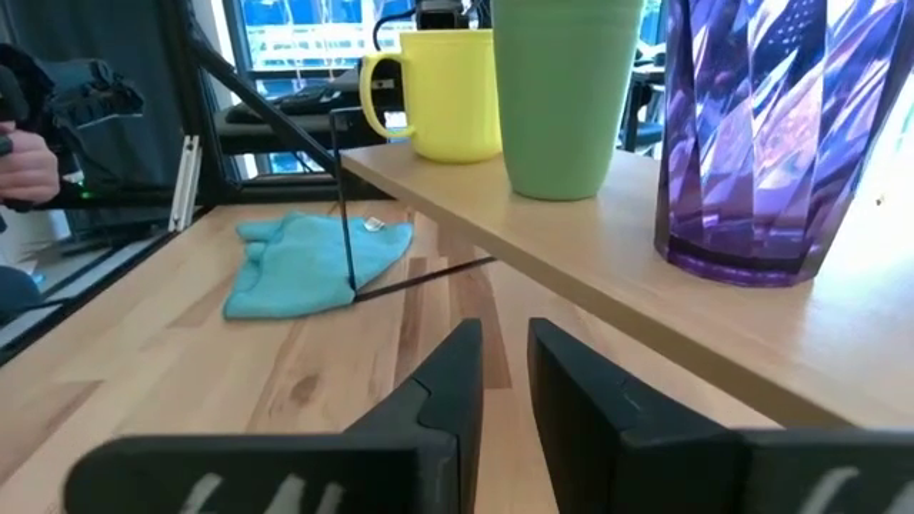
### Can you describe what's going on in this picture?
A pair of dark gripper jaws points across a wooden worktop toward a raised shelf holding drinkware. A folded cloth lies on the worktop beside a thin black wire frame. Part of a person's hand shows at the left, and there are windows in the background.

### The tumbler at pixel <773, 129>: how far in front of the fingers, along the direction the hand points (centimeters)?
About 5.4 centimetres

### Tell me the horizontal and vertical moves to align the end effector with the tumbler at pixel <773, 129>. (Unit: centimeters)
Right 8.6 centimetres, up 4.3 centimetres

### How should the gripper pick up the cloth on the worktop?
Pinch a raised fold of the fabric and lift it slowly, keeping clear of the thin black wire frame next to it.

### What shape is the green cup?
It is a round cup that tapers, getting narrower toward its base.

